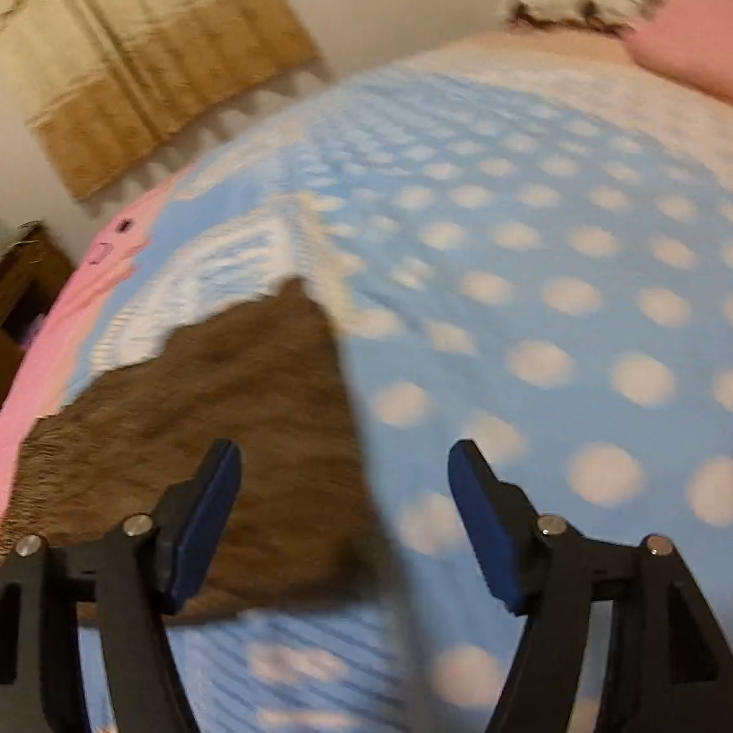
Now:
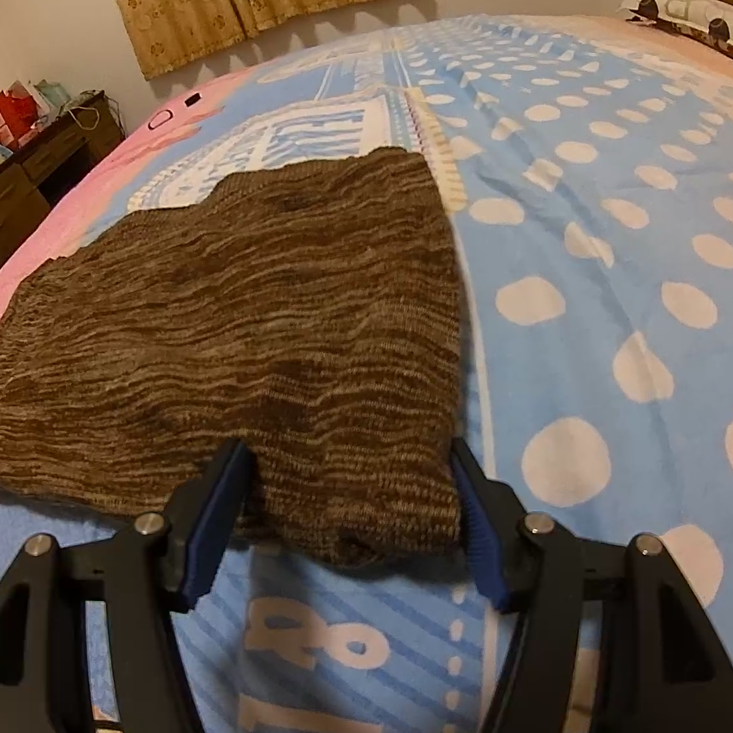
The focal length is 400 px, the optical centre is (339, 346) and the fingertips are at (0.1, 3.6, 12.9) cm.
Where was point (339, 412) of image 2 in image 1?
[280, 523]
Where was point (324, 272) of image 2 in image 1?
[253, 419]
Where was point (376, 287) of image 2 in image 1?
[290, 427]
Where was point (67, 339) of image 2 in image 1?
[80, 495]
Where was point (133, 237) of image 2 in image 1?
[107, 397]
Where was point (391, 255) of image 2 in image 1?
[297, 397]
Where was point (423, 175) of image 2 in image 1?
[315, 314]
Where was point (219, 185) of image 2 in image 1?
[166, 341]
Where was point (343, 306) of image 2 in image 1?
[270, 445]
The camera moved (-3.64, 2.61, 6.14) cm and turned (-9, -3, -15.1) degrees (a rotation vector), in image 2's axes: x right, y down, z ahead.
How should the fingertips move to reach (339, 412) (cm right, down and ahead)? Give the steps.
In image 1: (280, 523)
Lens distortion: too large to triangulate
Estimated depth ≈ 11.9 cm
Right of the camera = (x − centre x) × depth / focal length = (339 − 339) × 11.9 / 400 = 0.0 cm
Down from the camera = (y − centre y) × depth / focal length = (412 − 346) × 11.9 / 400 = 2.0 cm
From the fingertips = (right, down, depth) − fingertips = (0.0, 2.0, 11.9) − (0.1, 3.6, 12.9) = (-0.1, -1.6, -1.0) cm
If I closed now, would that point be between the fingertips? no
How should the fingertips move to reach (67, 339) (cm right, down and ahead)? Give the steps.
In image 1: (80, 495)
Lens distortion: too large to triangulate
Estimated depth ≈ 20.7 cm
Right of the camera ≈ -16.9 cm
Down from the camera ≈ -0.4 cm
From the fingertips = (right, down, depth) − fingertips = (-16.9, -0.4, 20.7) − (0.1, 3.6, 12.9) = (-17.0, -4.0, 7.8) cm
If I closed now, would that point be between the fingertips? no
